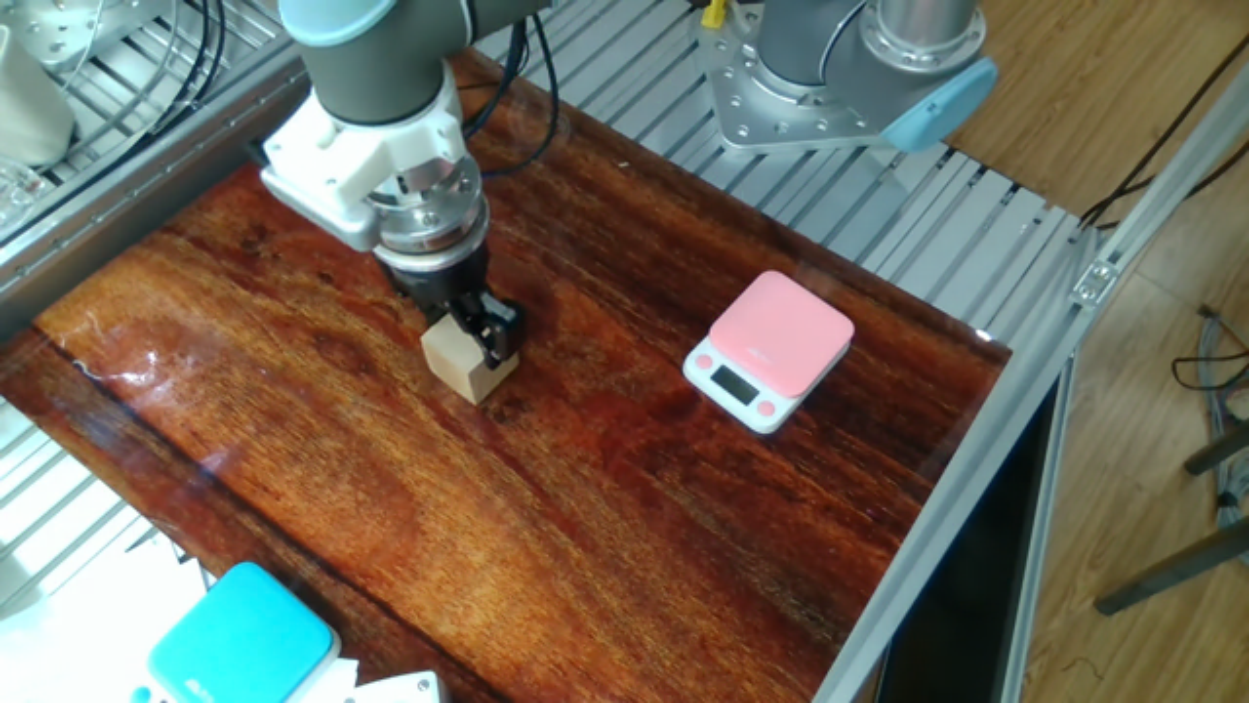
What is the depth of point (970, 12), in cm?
77.7
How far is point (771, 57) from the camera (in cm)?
98.7
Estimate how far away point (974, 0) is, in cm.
76.6
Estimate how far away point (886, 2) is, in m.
0.80
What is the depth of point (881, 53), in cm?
83.6
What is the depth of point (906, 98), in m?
0.86
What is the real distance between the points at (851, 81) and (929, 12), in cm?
13.3
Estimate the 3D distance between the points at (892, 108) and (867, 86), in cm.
3.3
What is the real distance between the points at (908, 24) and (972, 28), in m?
0.06
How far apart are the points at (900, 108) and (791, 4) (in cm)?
16.1
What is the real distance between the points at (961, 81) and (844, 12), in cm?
14.0
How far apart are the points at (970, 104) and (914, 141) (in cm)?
7.5
